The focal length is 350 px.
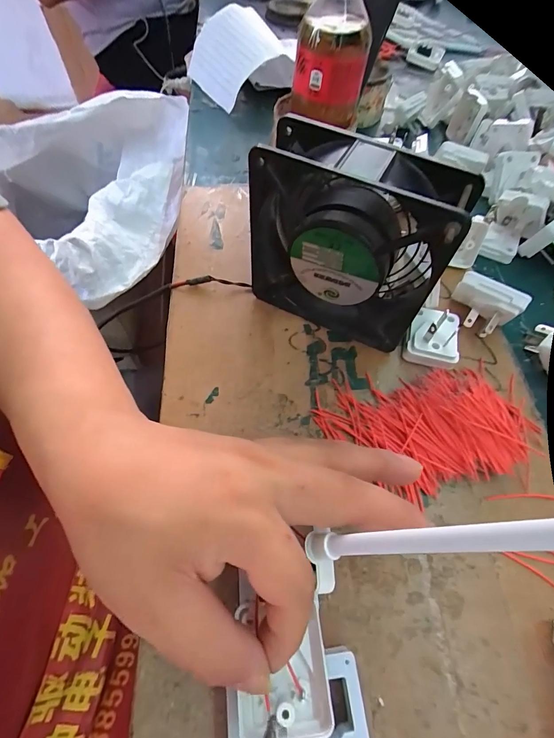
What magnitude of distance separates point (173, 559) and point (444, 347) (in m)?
0.219

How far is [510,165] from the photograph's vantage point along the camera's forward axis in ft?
1.124

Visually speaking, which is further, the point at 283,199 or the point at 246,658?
the point at 283,199

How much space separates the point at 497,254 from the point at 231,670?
0.358m

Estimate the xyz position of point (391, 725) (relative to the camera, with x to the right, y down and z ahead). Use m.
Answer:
(0.054, 0.169, 0.167)

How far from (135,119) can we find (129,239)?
20.2 cm

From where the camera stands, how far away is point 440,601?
0.192m

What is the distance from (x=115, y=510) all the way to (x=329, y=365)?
0.565 ft

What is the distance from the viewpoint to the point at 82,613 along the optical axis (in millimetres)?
239

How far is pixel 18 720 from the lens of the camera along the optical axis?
0.200 metres

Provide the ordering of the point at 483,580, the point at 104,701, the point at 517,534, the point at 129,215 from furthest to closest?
1. the point at 129,215
2. the point at 104,701
3. the point at 483,580
4. the point at 517,534

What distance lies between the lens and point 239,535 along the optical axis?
0.425ft

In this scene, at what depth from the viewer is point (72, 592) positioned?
23.9 cm

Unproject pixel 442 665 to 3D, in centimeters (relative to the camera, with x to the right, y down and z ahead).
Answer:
(8.3, 15.0, 17.8)

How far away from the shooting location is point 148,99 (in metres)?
0.468

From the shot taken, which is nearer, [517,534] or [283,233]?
[517,534]

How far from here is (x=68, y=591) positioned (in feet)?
0.780

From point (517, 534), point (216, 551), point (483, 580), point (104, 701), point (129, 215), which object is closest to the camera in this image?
point (517, 534)

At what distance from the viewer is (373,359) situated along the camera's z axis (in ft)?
0.868

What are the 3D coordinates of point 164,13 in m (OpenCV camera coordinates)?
(-0.259, -0.819, 0.812)

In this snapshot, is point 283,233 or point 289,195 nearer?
point 289,195

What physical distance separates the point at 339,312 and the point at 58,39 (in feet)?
5.004

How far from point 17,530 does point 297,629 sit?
185 mm
